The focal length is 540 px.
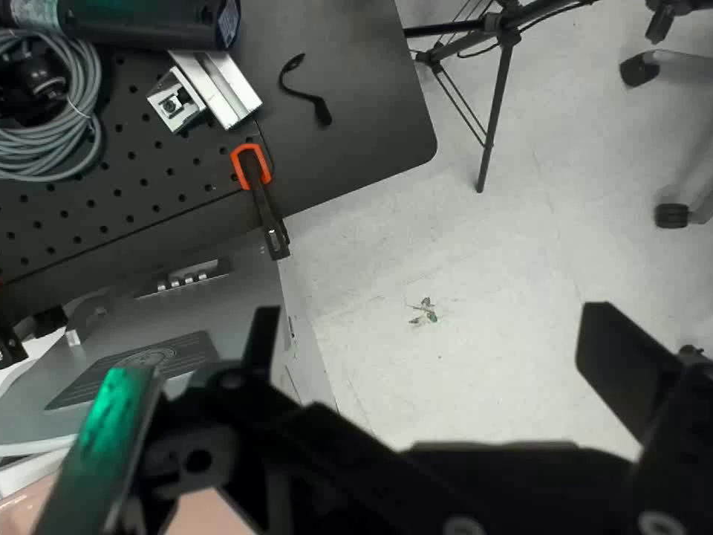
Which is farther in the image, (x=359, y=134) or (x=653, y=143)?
(x=653, y=143)

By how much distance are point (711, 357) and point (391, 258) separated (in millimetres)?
923

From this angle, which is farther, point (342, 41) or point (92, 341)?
point (92, 341)

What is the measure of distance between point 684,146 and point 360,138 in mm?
1151

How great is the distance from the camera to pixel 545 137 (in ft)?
4.189

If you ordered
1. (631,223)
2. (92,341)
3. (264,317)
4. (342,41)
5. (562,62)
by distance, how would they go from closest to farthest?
(264,317) → (342,41) → (92,341) → (562,62) → (631,223)

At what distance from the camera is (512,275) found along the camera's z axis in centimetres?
133.5

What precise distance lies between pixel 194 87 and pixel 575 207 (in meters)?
1.106

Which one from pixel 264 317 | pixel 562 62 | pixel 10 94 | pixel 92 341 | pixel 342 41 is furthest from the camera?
pixel 562 62

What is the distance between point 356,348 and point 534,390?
0.483m

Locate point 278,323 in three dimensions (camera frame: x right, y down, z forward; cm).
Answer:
(-2.2, 1.5, 14.8)

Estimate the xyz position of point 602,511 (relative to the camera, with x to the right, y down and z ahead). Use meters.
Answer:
(0.038, 0.037, 0.085)

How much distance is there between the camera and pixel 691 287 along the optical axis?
143.2 centimetres

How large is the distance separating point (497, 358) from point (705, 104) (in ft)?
2.538

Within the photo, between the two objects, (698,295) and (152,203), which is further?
(698,295)

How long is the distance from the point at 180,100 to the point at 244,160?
72mm

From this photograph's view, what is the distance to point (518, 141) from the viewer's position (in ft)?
4.161

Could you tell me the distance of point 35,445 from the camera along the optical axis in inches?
13.78

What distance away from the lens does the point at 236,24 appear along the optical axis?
17.56 inches

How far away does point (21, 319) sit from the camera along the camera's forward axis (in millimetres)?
498

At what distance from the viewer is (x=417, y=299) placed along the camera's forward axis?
1306mm

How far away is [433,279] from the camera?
4.274ft

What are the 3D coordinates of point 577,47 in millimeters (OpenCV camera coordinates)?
(494, -494, 1243)
